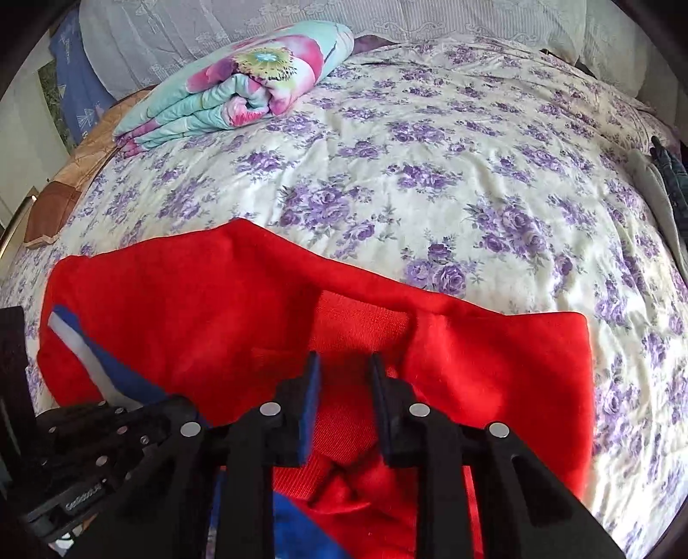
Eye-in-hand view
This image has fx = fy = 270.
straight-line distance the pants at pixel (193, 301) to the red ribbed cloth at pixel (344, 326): 0.10 meters.
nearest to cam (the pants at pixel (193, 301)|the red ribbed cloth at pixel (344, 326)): The red ribbed cloth.
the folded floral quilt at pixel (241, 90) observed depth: 0.26 meters.
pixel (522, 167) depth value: 0.21 meters.
